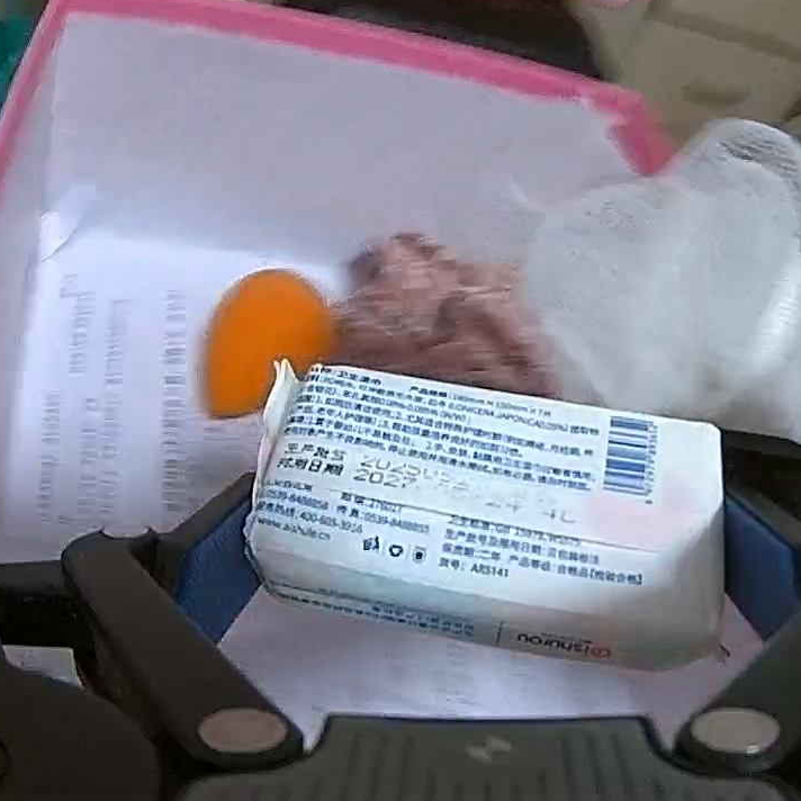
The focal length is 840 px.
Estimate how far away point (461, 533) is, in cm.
12.9
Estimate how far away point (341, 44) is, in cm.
25.7
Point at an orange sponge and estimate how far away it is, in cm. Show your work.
Location: (270, 315)
Opposite edges: (203, 381), (317, 291)
Size in the image = √((317 - 203)² + (381 - 291)²) = 145 px
True size ≈ 4.7 cm
Distance = focal length × true size / size in the image = 840 × 4.7 / 145 = 27.2 cm
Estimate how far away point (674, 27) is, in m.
1.12
